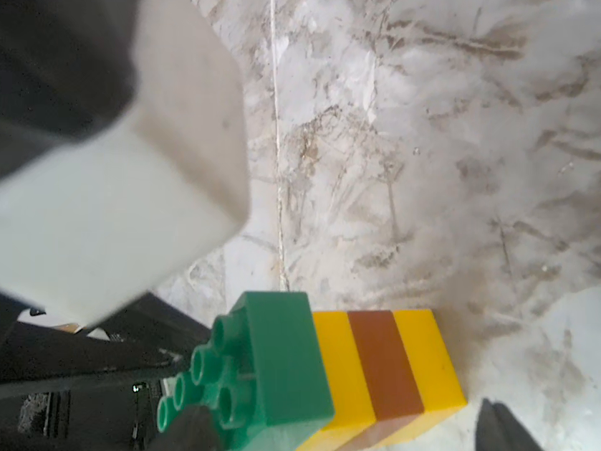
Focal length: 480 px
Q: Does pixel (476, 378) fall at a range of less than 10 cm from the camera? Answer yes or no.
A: No
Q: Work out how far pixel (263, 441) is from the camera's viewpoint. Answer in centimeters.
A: Around 12.5 cm
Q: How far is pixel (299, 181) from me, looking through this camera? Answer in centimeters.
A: Around 27.1 cm
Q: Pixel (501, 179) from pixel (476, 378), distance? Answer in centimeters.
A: Around 6.1 cm
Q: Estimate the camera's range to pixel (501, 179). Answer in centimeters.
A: Around 15.5 cm
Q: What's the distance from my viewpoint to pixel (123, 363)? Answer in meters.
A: Around 0.156 m
